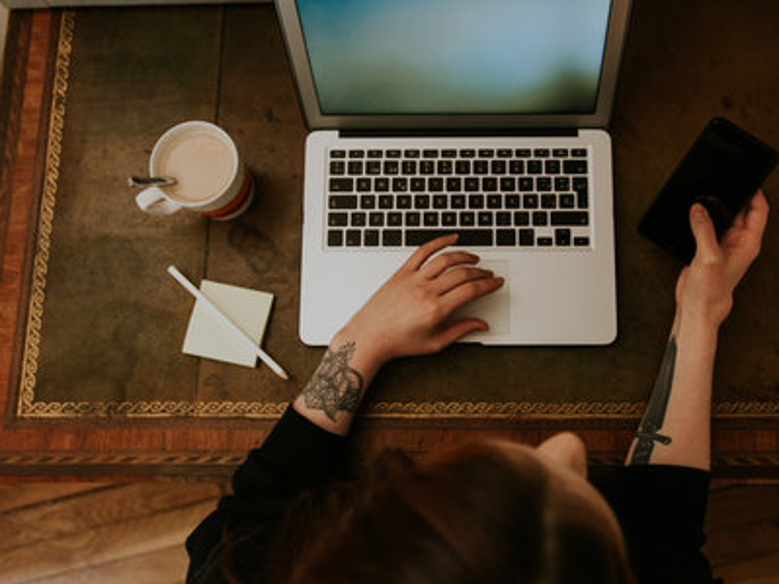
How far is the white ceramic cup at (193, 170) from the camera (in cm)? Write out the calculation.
Edges: (132, 179), (252, 179)
Real size parallel to the image plane ≈ 15.6 cm
Size in the image = 252 − 132 = 120 px
Focal length ≈ 680 px
Depth = focal length × real size / size in the image = 680 × 15.6 / 120 = 88.4 cm
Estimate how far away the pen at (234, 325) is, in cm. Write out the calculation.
Edges: (167, 267), (288, 378)
Real size parallel to the image plane ≈ 21.4 cm
Size in the image = √((288 − 167)² + (378 − 267)²) = 164 px
Depth = focal length × real size / size in the image = 680 × 21.4 / 164 = 88.7 cm
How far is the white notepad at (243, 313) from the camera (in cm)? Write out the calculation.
Edges: (189, 317), (266, 333)
Real size parallel to the image plane ≈ 10.4 cm
Size in the image = √((266 − 189)² + (333 − 317)²) = 79 px
Depth = focal length × real size / size in the image = 680 × 10.4 / 79 = 89.5 cm
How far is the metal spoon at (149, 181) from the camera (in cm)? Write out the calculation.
Edges: (127, 181), (176, 181)
Real size parallel to the image plane ≈ 6.1 cm
Size in the image = 176 − 127 = 49 px
Depth = focal length × real size / size in the image = 680 × 6.1 / 49 = 84.7 cm
